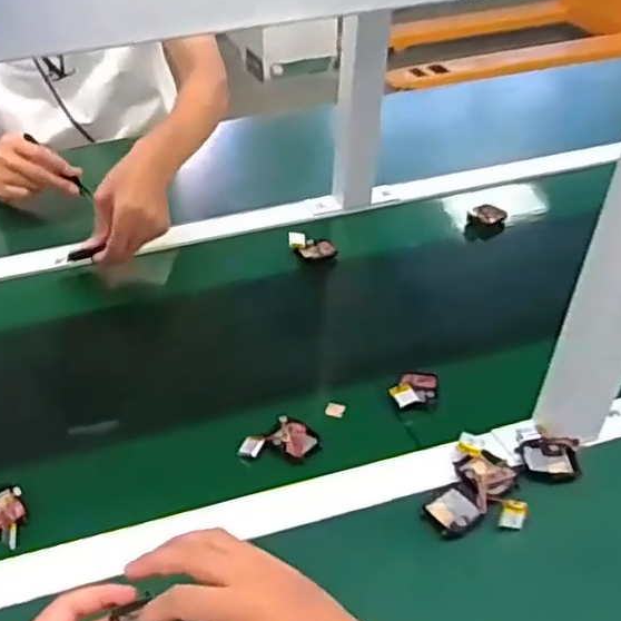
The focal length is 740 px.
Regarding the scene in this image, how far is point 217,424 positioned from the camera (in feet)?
2.08

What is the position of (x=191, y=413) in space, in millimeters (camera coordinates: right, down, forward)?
(-145, 125, 876)

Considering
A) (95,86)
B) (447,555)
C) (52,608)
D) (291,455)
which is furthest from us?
(95,86)

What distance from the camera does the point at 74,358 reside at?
83.1 centimetres

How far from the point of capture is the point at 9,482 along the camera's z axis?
22.20 inches

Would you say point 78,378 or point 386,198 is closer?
point 78,378

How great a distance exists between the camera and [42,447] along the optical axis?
809 mm

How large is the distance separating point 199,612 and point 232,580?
2.6 centimetres

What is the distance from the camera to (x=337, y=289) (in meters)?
1.04

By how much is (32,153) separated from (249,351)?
0.35 meters

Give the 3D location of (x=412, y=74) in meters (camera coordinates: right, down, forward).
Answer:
(0.342, -0.819, 2.720)

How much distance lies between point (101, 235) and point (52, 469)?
0.30m

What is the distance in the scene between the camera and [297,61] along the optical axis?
268.9cm

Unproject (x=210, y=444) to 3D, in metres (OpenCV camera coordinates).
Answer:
(-0.087, 0.116, 0.625)

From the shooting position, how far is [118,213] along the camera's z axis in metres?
0.77

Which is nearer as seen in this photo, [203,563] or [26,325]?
[203,563]

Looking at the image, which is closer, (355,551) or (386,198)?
(355,551)

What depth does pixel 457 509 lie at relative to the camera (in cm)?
57.4

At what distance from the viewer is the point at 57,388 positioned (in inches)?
32.44

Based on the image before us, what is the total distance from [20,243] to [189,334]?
26.9 centimetres

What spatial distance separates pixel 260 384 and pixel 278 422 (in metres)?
0.25

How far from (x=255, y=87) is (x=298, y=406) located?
7.622ft

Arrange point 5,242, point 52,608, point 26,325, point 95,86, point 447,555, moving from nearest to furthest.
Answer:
point 52,608, point 447,555, point 26,325, point 5,242, point 95,86
